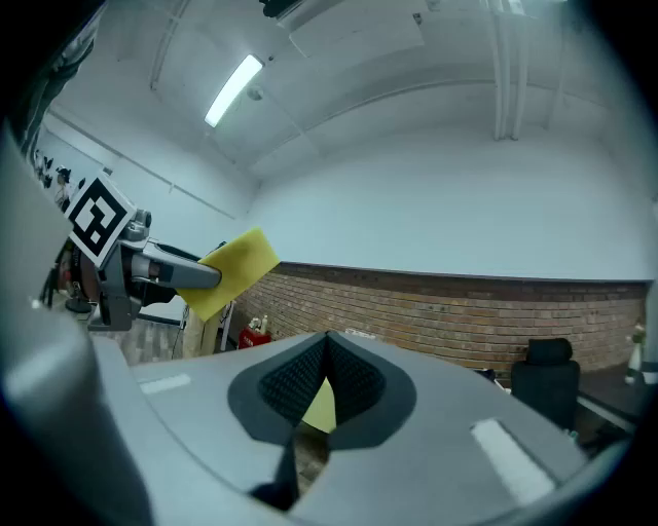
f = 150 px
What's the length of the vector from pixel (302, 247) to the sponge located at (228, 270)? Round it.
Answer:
1.5m
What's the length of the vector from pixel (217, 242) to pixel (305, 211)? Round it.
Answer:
1.9m
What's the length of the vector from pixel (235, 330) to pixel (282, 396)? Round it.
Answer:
2.7m
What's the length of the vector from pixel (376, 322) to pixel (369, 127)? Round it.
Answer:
2.1m
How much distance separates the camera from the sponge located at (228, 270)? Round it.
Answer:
0.2m
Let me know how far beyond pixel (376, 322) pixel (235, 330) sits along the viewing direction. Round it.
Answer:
1.0m
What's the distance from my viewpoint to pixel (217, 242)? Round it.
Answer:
2.5m
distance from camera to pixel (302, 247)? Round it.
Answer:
1.6m
